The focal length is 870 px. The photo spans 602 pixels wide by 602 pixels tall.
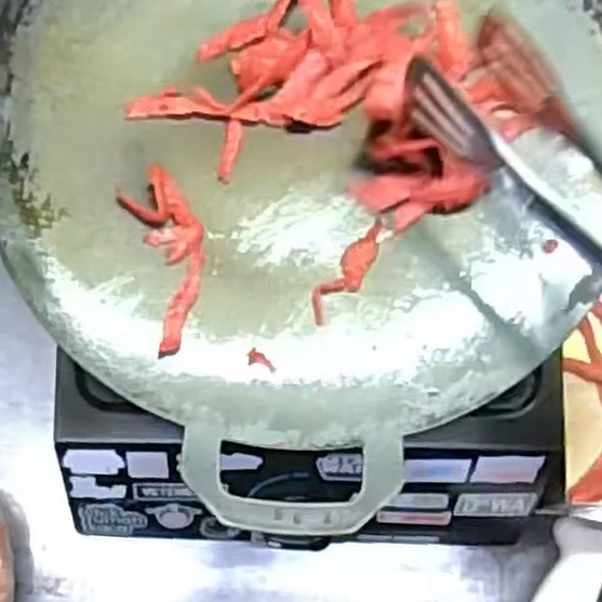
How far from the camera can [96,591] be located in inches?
21.71

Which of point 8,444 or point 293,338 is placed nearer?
point 293,338

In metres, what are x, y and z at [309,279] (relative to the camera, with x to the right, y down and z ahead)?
(0.003, -0.009, 0.466)

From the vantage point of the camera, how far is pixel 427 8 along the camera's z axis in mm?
512

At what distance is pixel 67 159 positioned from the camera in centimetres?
47.0

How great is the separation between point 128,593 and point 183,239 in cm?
25.1

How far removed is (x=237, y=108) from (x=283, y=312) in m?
0.11

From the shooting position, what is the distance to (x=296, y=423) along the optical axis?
43.3 cm

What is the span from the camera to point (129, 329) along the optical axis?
1.449 feet

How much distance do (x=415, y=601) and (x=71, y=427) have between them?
0.865 ft

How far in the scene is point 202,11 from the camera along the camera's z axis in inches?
19.96

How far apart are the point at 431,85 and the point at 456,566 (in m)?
0.31

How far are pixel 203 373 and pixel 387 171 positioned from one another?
0.477ft

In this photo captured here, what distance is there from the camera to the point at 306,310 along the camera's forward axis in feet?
1.51

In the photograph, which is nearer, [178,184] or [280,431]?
[280,431]

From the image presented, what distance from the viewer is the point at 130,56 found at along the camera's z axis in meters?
0.49

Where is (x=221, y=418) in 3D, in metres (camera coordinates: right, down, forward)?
(-0.040, 0.059, 0.429)

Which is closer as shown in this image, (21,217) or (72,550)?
(21,217)

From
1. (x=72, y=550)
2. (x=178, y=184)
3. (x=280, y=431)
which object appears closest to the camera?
(x=280, y=431)

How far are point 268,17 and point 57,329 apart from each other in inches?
7.93

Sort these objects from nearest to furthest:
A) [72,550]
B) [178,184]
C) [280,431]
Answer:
[280,431] → [178,184] → [72,550]

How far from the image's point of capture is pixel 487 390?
1.473 feet

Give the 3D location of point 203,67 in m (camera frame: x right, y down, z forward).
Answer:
(-0.055, -0.122, 0.496)
